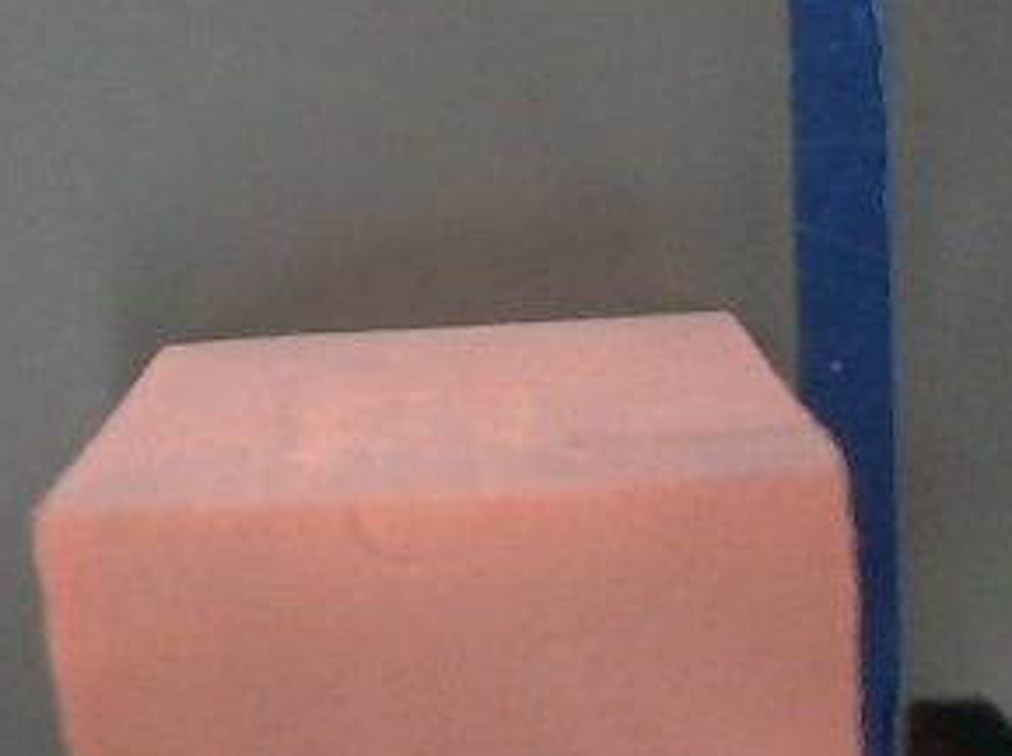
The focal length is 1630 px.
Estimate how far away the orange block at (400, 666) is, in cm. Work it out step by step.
Physical span ≈ 6.0 cm
Opposite edges: (58, 677), (856, 653)
Span in pixels = √((856 - 58)² + (677 - 653)²) = 798 px
Depth = focal length · physical span / span in pixels = 1630 · 6.0 / 798 = 12.3 cm
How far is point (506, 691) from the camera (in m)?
0.121
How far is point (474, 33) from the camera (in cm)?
17.7
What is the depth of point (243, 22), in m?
0.180
